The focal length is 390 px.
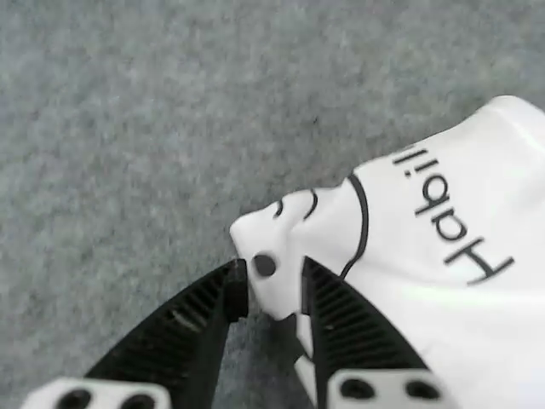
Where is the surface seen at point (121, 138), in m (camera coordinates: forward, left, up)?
(0.164, 0.060, 0.026)

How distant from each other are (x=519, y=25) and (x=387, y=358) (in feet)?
0.873

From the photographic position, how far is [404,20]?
0.228m

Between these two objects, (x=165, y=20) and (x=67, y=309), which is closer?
(x=67, y=309)

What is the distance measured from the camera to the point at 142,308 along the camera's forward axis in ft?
0.473

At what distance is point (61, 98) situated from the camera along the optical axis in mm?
163

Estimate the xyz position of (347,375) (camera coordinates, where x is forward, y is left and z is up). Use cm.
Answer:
(7.8, -1.7, -3.5)

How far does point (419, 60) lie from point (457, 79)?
2.5 cm

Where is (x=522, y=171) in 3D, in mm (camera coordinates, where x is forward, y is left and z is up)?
(166, -110, 12)

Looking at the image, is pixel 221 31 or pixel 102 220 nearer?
pixel 102 220

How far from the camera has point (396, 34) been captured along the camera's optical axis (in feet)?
0.731

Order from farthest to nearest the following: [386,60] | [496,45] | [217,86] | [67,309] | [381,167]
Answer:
[496,45]
[386,60]
[217,86]
[381,167]
[67,309]

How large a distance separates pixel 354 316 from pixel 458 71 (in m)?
0.186

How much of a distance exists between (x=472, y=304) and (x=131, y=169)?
0.472ft

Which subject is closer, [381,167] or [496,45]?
[381,167]

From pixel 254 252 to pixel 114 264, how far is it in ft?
0.175

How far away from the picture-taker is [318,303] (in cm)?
10.7

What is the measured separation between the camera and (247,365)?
0.147 meters

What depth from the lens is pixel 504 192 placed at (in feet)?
0.538

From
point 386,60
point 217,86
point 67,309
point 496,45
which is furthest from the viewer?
point 496,45

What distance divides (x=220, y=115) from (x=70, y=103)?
6.3 centimetres

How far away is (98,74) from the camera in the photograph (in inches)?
6.73

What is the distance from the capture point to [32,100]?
16.0cm
